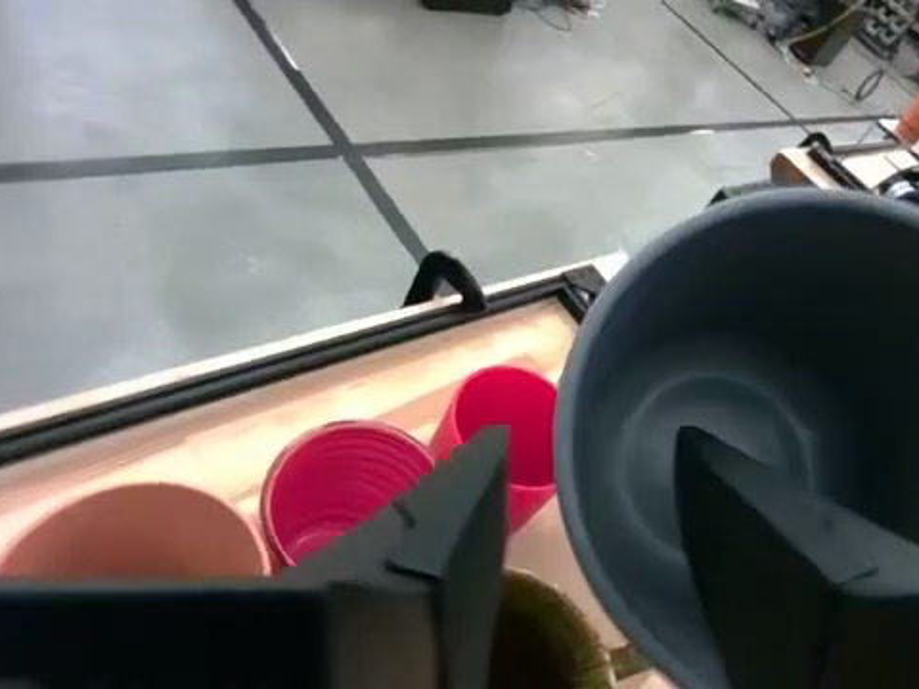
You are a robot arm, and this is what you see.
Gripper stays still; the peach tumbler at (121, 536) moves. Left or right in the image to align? right
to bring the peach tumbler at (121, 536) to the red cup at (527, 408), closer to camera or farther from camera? farther
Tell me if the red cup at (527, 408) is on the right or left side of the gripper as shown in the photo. left
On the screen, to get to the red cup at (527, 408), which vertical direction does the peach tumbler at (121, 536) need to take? up
